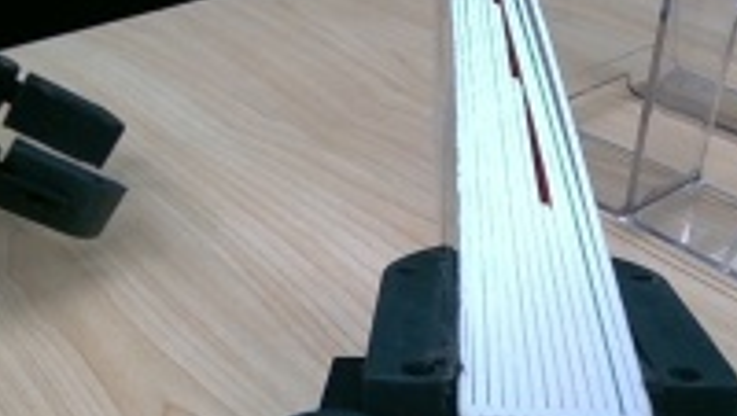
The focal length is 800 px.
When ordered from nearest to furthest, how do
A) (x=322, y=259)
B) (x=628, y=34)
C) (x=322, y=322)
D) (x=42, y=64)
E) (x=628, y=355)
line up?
1. (x=628, y=355)
2. (x=322, y=322)
3. (x=322, y=259)
4. (x=628, y=34)
5. (x=42, y=64)

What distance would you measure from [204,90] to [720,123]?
259 mm

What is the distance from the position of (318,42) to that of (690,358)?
16.77 inches

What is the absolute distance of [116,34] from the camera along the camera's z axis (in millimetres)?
507

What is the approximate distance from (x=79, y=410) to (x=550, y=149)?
18.4 centimetres

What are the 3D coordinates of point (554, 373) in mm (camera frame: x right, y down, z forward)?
(18, 16, 74)

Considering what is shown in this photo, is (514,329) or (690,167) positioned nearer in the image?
(514,329)

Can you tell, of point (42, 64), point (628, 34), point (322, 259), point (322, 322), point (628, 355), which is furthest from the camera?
point (42, 64)

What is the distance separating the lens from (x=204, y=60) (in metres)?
0.468

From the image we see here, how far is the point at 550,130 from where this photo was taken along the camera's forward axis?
0.125 m

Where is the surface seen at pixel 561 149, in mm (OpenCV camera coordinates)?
(29, -9, 118)

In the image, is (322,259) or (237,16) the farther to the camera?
(237,16)

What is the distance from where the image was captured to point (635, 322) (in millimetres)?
84

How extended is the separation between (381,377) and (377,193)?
263 millimetres

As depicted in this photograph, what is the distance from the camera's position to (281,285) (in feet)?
0.955

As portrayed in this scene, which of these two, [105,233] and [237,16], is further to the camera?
[237,16]

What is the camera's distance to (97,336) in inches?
10.77

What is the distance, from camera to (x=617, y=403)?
70 mm

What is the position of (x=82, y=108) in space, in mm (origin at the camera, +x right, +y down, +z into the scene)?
(-112, -38, 338)

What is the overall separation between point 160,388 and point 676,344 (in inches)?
7.92

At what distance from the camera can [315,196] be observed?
0.340m

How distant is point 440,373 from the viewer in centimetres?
7.7

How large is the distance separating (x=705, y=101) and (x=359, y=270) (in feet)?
0.481
